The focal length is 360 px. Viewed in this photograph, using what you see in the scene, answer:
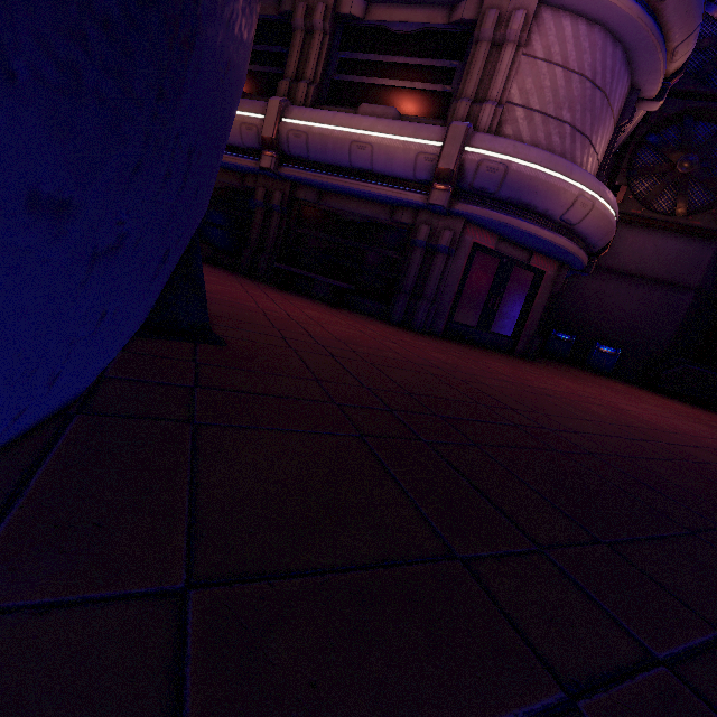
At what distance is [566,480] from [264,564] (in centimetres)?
205

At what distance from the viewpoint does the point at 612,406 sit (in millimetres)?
6246

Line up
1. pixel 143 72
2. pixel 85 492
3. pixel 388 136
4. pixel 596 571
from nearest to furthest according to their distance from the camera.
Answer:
pixel 143 72, pixel 85 492, pixel 596 571, pixel 388 136

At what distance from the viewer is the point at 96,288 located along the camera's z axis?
3.38 feet

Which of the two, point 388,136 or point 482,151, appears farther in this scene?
point 388,136

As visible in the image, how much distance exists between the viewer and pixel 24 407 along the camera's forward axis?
3.36 ft

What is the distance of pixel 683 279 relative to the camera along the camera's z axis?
546 inches

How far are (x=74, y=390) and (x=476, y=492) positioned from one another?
71.5 inches

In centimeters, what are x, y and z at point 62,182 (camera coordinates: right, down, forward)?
(-57, -34, 69)

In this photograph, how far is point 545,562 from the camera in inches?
54.8

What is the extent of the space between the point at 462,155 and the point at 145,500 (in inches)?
345

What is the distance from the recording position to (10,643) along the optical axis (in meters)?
0.68

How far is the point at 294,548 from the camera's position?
1102 millimetres

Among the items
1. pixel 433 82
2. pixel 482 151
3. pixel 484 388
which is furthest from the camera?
pixel 433 82

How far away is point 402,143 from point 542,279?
5527 mm

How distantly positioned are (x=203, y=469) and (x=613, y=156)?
1879cm

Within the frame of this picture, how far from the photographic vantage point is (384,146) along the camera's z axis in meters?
8.36

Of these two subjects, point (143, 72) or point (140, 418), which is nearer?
point (143, 72)

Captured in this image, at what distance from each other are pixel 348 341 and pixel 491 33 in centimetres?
830

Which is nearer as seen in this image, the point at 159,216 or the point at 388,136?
the point at 159,216

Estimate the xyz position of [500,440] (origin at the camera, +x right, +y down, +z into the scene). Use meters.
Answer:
(1.05, 0.61, 2.67)

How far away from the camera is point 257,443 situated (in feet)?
5.38

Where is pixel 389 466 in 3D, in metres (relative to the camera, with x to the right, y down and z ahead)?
(0.15, 0.54, 1.79)
